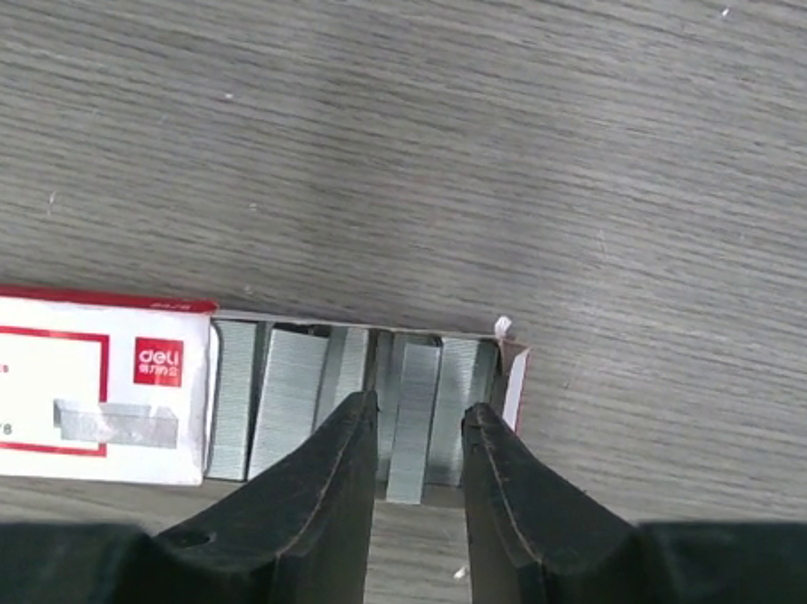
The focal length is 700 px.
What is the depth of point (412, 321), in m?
0.16
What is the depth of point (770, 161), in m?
0.16
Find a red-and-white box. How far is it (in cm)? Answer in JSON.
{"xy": [13, 382], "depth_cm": 14.4}
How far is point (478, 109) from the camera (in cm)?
15.1
